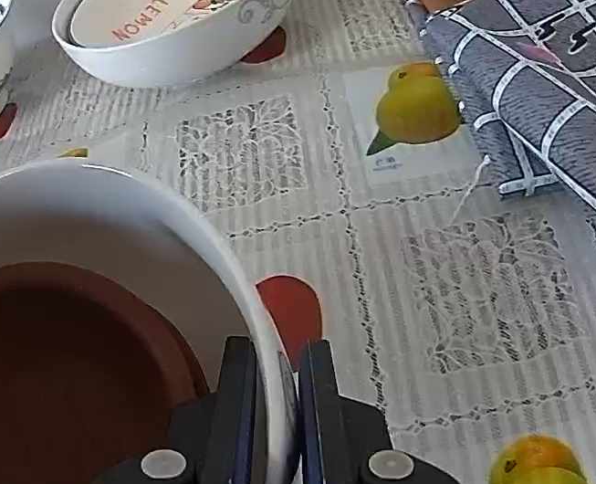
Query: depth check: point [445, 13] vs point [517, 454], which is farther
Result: Point [445, 13]
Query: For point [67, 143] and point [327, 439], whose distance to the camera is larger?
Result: Point [67, 143]
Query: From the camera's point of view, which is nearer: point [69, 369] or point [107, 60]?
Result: Point [69, 369]
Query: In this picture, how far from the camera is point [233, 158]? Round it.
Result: 0.35 m
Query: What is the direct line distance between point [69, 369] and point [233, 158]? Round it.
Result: 0.24 m
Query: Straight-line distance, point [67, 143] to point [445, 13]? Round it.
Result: 0.28 m
